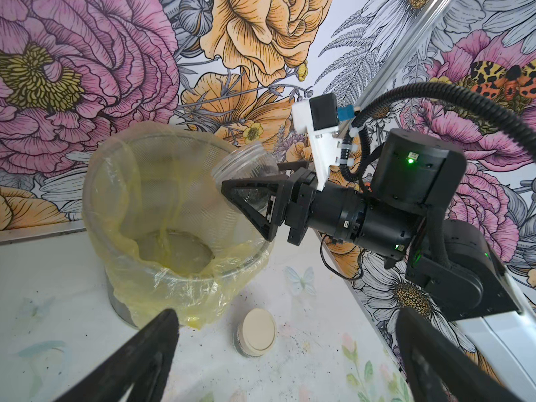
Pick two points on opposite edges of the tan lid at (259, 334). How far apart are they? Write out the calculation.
Real size ≈ 7.5 cm
Edge pixels: (242, 322), (273, 343)
Apparent size = √((273 − 242)² + (343 − 322)²) = 37 px
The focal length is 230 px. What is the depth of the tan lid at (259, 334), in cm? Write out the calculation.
Distance = focal length × real size / apparent size = 230 × 7.5 / 37 = 46.6 cm
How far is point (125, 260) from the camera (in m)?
0.235
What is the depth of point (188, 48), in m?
0.372
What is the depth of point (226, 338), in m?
0.485
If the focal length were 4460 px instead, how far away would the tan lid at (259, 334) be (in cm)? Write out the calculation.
Distance = focal length × real size / apparent size = 4460 × 7.5 / 37 = 904.1 cm
